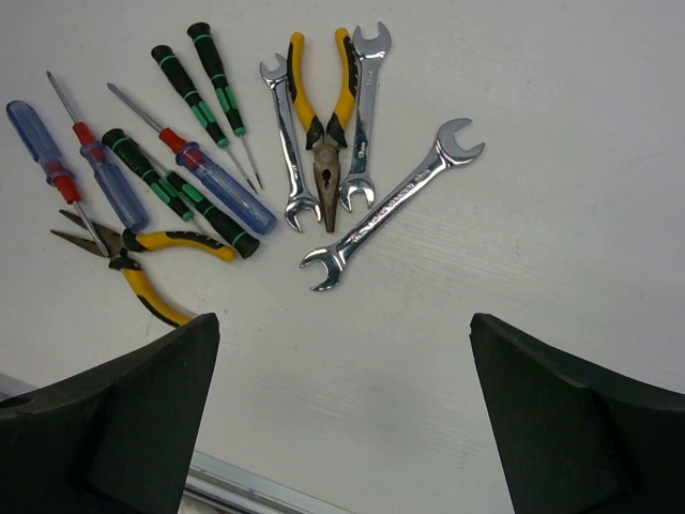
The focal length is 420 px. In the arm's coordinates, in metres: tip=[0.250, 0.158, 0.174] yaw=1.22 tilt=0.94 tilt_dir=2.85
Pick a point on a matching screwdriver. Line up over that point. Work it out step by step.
Matching screwdriver: at (112, 182)
Where the gripper would land: (364, 313)
Gap right in the picture: about -0.200 m
Gap up in the picture: about 0.107 m
Picture right, in the arm's axes = (cos(yaw), sin(yaw)) = (cos(1.22), sin(1.22)) = (0.344, 0.939)
Picture up, in the arm's axes = (-sin(yaw), cos(yaw)) = (-0.939, 0.344)
Move = gap right * picture right + gap up * picture up = -0.200 * (0.344, 0.939) + 0.107 * (-0.939, 0.344) = (-0.169, -0.151) m
Goal = tip + move = (0.250, 0.158) + (-0.169, -0.151) = (0.081, 0.007) m
Distance to move = sqrt((-0.169)^2 + (-0.151)^2) = 0.227 m
Lined up to begin with (within 0.02 m)? 0.227 >= 0.02, so no
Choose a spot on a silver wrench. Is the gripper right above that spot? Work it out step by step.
Silver wrench: at (301, 200)
Where the gripper would land: (364, 313)
Gap right in the picture: about -0.048 m
Gap up in the picture: about 0.091 m
Picture right, in the arm's axes = (cos(yaw), sin(yaw)) = (cos(1.22), sin(1.22)) = (0.344, 0.939)
Picture up, in the arm's axes = (-sin(yaw), cos(yaw)) = (-0.939, 0.344)
Move = gap right * picture right + gap up * picture up = -0.048 * (0.344, 0.939) + 0.091 * (-0.939, 0.344) = (-0.102, -0.014) m
Goal = tip + move = (0.250, 0.158) + (-0.102, -0.014) = (0.148, 0.144) m
Distance to move = sqrt((-0.102)^2 + (-0.014)^2) = 0.103 m
Lined up (within 0.02 m)? 0.103 >= 0.02, so no
